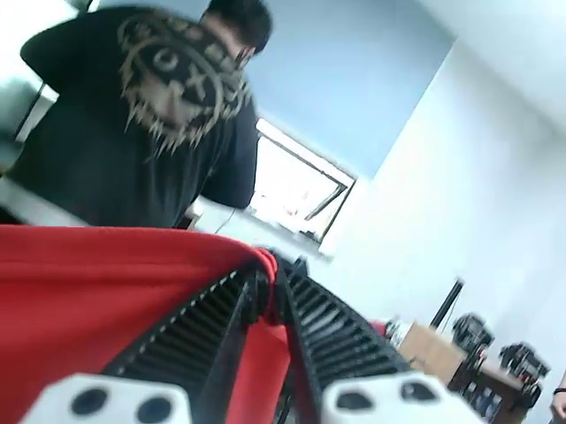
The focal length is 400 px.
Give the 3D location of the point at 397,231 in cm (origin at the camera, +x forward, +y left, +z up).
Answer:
(263.1, -69.6, -12.9)

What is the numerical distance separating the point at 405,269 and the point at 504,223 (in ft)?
2.710

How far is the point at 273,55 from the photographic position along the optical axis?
7.416 ft

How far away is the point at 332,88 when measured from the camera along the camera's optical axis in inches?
93.57

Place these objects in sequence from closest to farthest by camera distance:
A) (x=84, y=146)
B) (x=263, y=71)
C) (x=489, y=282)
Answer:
(x=84, y=146)
(x=263, y=71)
(x=489, y=282)

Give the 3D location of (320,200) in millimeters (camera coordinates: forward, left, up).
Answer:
(2391, -172, 69)

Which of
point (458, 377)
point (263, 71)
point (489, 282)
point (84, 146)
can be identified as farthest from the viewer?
point (489, 282)

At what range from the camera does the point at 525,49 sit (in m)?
2.375

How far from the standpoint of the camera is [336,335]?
0.311 ft

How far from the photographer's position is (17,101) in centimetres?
174.8

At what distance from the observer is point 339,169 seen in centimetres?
245.5

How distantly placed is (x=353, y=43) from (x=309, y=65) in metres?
0.298

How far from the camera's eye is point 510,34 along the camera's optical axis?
2329 mm

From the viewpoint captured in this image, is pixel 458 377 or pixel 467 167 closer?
pixel 458 377

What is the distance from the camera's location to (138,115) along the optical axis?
0.723 m

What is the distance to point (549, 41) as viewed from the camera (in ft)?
7.363

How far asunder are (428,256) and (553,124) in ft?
4.328

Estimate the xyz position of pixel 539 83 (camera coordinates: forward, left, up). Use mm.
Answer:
(2570, -1594, 830)

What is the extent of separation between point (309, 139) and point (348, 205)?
480 mm

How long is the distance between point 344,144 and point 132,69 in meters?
1.850

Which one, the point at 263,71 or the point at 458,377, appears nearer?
the point at 458,377

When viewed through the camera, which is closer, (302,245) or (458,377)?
(458,377)

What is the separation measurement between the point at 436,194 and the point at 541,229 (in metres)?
0.896
